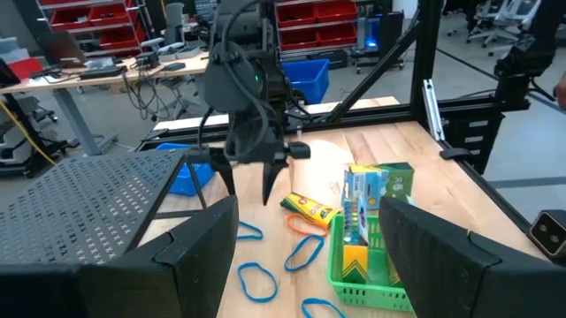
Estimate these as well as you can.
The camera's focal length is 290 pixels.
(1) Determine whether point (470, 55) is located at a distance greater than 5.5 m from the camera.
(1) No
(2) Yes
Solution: 1
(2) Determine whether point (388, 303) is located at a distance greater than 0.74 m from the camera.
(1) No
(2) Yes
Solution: 1
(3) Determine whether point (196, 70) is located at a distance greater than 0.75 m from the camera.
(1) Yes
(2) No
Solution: 1
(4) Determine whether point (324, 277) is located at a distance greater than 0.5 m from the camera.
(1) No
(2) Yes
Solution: 1
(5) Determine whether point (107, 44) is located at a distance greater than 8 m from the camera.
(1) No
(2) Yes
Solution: 1
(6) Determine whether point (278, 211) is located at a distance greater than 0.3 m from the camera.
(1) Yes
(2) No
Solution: 1
